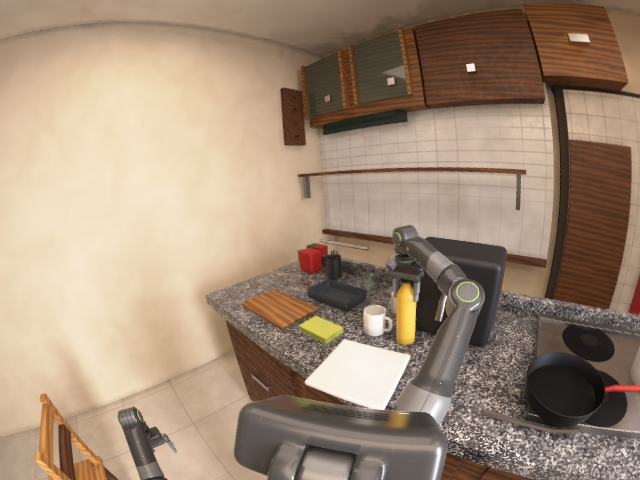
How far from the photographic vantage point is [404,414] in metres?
0.201

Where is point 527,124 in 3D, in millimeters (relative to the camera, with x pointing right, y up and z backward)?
(1486, 827, -1302)

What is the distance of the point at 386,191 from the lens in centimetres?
231.4

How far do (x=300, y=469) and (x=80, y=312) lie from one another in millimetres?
2058

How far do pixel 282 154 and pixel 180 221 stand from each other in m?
1.165

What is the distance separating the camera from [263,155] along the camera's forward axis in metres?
2.257

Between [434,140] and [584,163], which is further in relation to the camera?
[434,140]

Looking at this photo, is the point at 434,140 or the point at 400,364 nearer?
the point at 400,364

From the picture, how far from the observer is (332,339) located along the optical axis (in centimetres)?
93.6

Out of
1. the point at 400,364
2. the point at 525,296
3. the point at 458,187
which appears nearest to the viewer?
the point at 400,364

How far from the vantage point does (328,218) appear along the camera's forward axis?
114.63 inches

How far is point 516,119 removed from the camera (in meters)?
1.351

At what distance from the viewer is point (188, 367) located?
6.276 feet

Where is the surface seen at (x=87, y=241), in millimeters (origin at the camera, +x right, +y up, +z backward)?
(-1599, -10, -1273)

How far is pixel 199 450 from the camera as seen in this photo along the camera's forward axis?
1.138 metres

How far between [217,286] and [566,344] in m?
2.331

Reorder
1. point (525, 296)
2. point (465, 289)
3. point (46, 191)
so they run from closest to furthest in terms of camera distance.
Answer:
point (465, 289) < point (525, 296) < point (46, 191)

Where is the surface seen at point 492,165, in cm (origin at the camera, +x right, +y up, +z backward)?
(129.4, 55.9, -158.8)

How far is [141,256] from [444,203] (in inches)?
94.56

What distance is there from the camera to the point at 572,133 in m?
1.087

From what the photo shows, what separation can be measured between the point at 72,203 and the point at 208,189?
1.095 metres

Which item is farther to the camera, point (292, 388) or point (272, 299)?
point (272, 299)

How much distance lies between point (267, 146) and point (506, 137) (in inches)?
80.08
